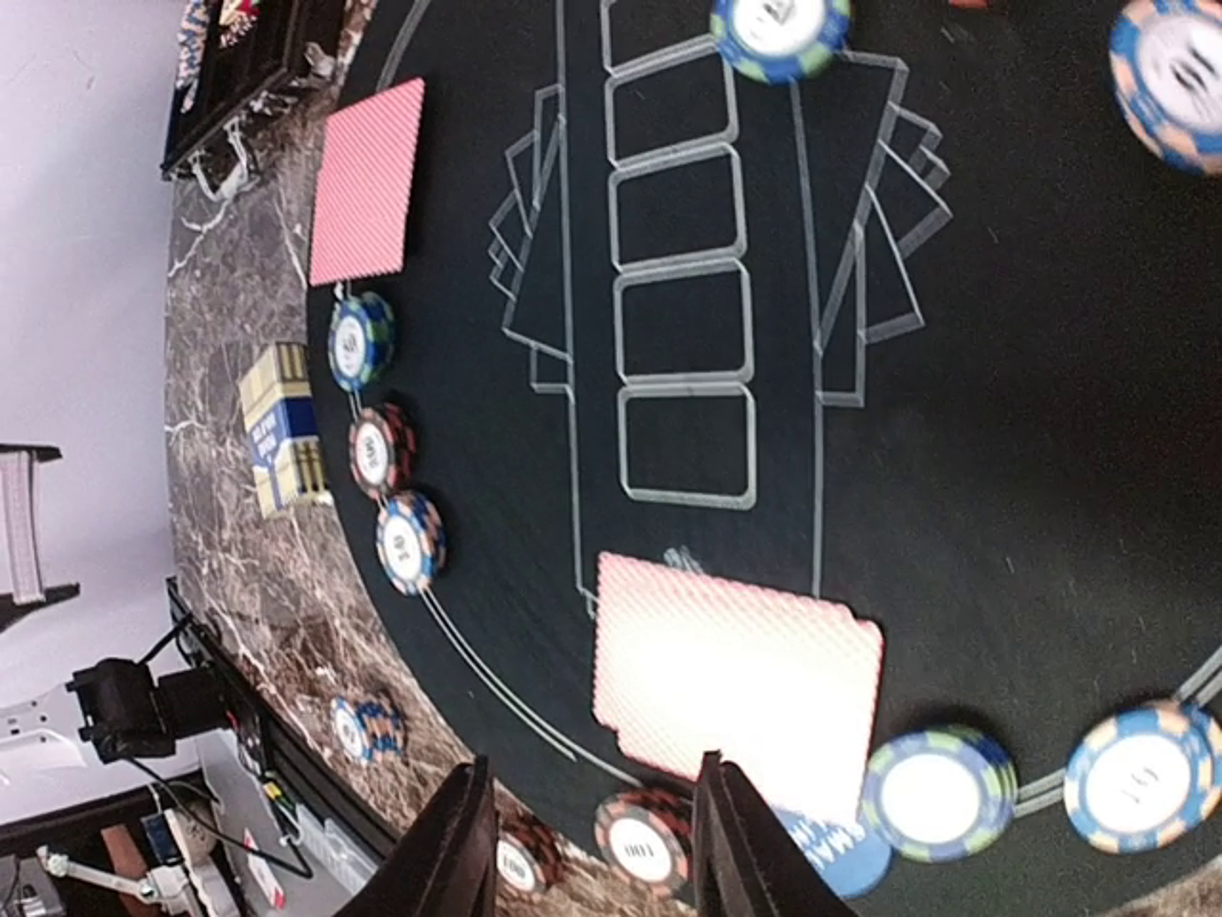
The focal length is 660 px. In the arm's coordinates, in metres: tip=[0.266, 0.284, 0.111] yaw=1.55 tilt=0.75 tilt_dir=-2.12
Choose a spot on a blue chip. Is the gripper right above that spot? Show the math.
Blue chip: at (850, 858)
Going straight down, the gripper lands at: (820, 621)
Gap right in the image: about 0.021 m
Gap up in the image: about -0.075 m
Image right, in the arm's axes = (cos(yaw), sin(yaw)) = (cos(1.55), sin(1.55)) = (0.021, 1.000)
Image up, in the arm's axes = (-sin(yaw), cos(yaw)) = (-1.000, 0.021)
Move = gap right * image right + gap up * image up = 0.021 * (0.021, 1.000) + (-0.075) * (-1.000, 0.021) = (0.075, 0.019) m
Goal = tip + move = (0.266, 0.284) + (0.075, 0.019) = (0.341, 0.303) m
Length of the move = sqrt(0.075^2 + 0.019^2) = 0.077 m
Lined up (within 0.02 m)? 0.077 >= 0.02, so no
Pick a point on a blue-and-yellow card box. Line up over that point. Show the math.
Blue-and-yellow card box: at (277, 402)
Going straight down, the gripper lands at: (820, 621)
Gap right in the image: about -0.296 m
Gap up in the image: about 0.062 m
Image right, in the arm's axes = (cos(yaw), sin(yaw)) = (cos(1.55), sin(1.55)) = (0.021, 1.000)
Image up, in the arm's axes = (-sin(yaw), cos(yaw)) = (-1.000, 0.021)
Move = gap right * image right + gap up * image up = -0.296 * (0.021, 1.000) + 0.062 * (-1.000, 0.021) = (-0.068, -0.295) m
Goal = tip + move = (0.266, 0.284) + (-0.068, -0.295) = (0.198, -0.011) m
Length of the move = sqrt((-0.068)^2 + (-0.295)^2) = 0.303 m
Lined up before the move (within 0.02 m)? 0.303 >= 0.02, so no
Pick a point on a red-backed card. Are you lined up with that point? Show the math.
Red-backed card: at (363, 199)
Going straight down, the gripper lands at: (820, 621)
Gap right in the image: about -0.207 m
Gap up in the image: about 0.156 m
Image right, in the arm's axes = (cos(yaw), sin(yaw)) = (cos(1.55), sin(1.55)) = (0.021, 1.000)
Image up, in the arm's axes = (-sin(yaw), cos(yaw)) = (-1.000, 0.021)
Move = gap right * image right + gap up * image up = -0.207 * (0.021, 1.000) + 0.156 * (-1.000, 0.021) = (-0.160, -0.204) m
Goal = tip + move = (0.266, 0.284) + (-0.160, -0.204) = (0.106, 0.080) m
Length of the move = sqrt((-0.160)^2 + (-0.204)^2) = 0.259 m
Lined up (within 0.02 m)? 0.259 >= 0.02, so no
